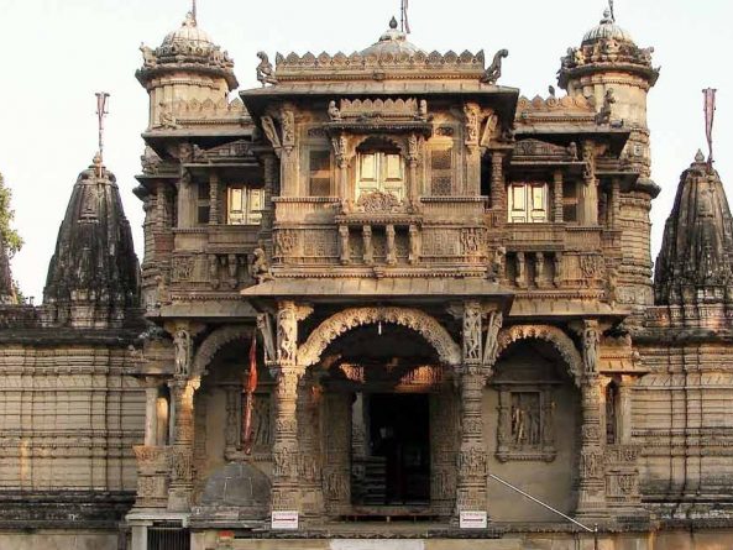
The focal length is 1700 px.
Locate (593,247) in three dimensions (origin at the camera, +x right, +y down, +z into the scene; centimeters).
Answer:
(435, -52, 3253)

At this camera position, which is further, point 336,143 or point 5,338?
point 5,338

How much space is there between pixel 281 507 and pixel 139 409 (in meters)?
10.9

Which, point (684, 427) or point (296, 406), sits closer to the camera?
point (296, 406)

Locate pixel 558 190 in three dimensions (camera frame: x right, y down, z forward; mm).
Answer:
(3809, -1671, 33788)

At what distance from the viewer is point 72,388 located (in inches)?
1589

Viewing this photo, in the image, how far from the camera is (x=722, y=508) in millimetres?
38067

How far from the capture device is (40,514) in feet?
129

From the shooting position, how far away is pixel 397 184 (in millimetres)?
31261

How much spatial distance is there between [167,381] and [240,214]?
3802 millimetres

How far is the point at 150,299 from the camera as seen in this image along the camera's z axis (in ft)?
135

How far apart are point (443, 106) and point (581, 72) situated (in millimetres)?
12789

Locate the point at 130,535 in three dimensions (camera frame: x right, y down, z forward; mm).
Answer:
(-4862, 5372, 35143)

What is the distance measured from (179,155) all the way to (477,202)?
753cm

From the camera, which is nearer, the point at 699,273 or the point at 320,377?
the point at 320,377

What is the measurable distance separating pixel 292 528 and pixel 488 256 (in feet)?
20.2

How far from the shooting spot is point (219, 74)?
45.0 metres

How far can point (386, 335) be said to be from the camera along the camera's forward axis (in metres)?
33.2

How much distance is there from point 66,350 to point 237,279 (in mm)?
9150

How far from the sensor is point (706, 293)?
39.5 meters

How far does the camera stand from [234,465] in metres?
32.2
